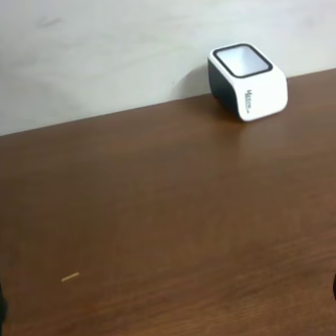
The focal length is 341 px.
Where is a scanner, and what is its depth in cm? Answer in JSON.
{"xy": [248, 81], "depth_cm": 51.2}
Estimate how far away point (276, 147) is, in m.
0.47
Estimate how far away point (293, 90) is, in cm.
62.0
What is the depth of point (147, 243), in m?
0.34
